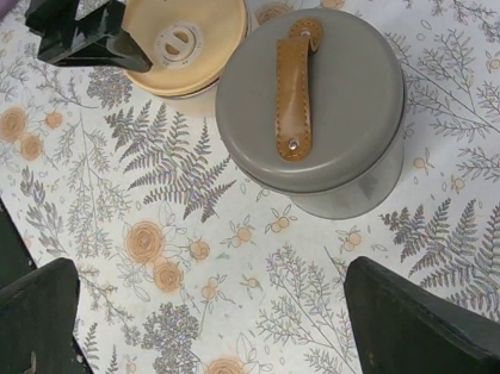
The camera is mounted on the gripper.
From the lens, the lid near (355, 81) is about 27.6 centimetres away.
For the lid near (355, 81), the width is 10.3 centimetres.
